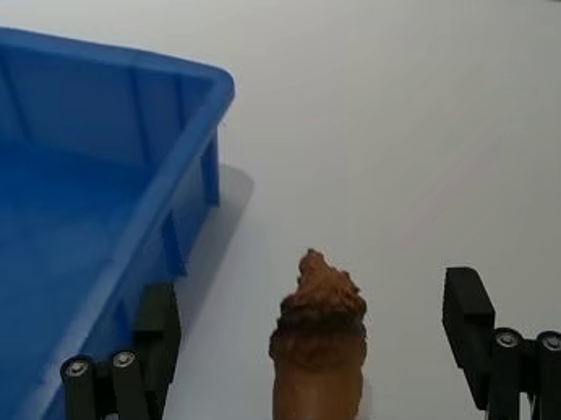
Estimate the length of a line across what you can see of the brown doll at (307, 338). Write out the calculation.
True span ≈ 3.3 cm
Opposite edges: (269, 338), (367, 338)
Span in pixels = 367 − 269 = 98 px
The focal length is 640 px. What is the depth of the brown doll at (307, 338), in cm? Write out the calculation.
Depth = focal length × true span ÷ span in pixels = 640 × 3.3 ÷ 98 = 21.6 cm
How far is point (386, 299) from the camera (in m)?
0.298
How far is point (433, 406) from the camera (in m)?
0.259
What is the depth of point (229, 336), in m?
0.280
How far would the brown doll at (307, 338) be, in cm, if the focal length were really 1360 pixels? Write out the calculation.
Depth = focal length × true span ÷ span in pixels = 1360 × 3.3 ÷ 98 = 45.8 cm
